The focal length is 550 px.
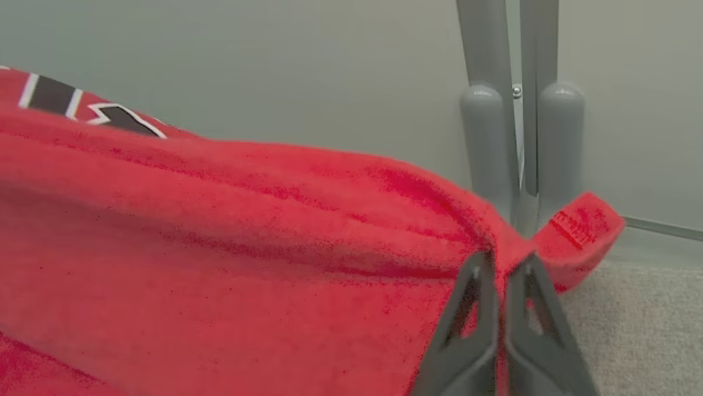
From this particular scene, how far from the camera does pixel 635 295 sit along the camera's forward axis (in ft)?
0.621

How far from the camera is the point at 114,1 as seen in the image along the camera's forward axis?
0.530m

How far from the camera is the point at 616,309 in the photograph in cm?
18.7

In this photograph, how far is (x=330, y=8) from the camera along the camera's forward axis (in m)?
0.456

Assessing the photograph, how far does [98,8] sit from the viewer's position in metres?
0.541

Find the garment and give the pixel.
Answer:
(193, 267)

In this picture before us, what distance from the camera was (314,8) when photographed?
18.39 inches
